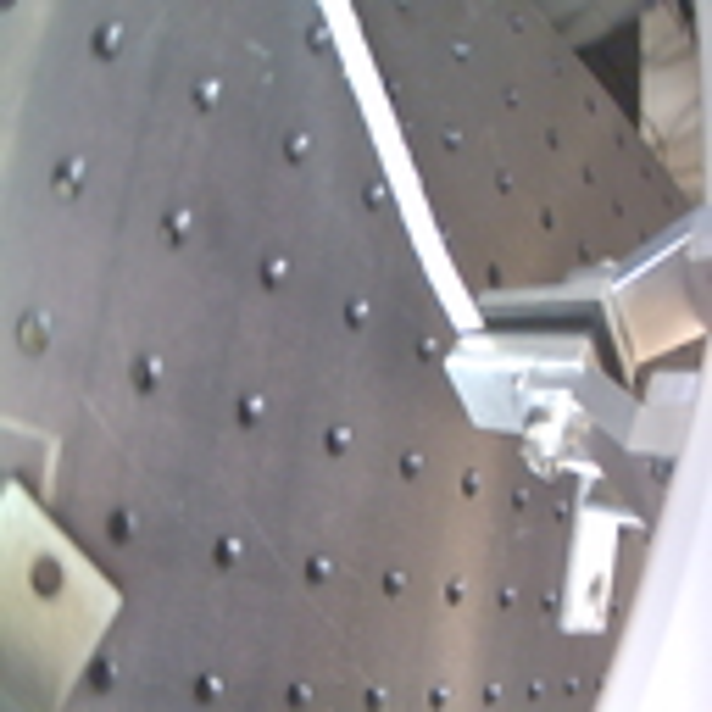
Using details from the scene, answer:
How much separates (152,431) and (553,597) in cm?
15.4

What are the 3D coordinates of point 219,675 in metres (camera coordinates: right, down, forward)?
(-0.032, 0.056, 0.131)

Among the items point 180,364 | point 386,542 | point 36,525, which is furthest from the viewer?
point 386,542

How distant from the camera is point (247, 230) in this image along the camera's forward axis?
13.9 cm

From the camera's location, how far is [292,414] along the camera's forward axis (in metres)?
0.145

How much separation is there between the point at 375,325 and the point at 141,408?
6.6 centimetres

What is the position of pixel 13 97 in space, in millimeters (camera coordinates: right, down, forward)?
(-71, -42, 108)

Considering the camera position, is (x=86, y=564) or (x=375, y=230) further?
(x=375, y=230)

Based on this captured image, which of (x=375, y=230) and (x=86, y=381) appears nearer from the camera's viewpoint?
(x=86, y=381)

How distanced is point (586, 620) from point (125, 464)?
0.589ft

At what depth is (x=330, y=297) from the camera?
15.3cm

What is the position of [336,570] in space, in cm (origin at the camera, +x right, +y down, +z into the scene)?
(-0.4, 4.1, 15.1)

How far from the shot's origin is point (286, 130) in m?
0.146

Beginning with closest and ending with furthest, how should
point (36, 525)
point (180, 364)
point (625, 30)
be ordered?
point (36, 525) < point (180, 364) < point (625, 30)

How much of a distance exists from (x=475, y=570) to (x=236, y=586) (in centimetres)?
8.2

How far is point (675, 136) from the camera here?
44.24 inches

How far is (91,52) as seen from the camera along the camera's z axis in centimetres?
11.7

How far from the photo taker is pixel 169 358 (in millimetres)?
127

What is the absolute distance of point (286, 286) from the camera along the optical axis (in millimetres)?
145

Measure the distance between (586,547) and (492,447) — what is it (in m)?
0.063

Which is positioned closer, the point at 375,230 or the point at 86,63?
the point at 86,63

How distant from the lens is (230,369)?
5.36 inches

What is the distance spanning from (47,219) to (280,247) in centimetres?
5.6
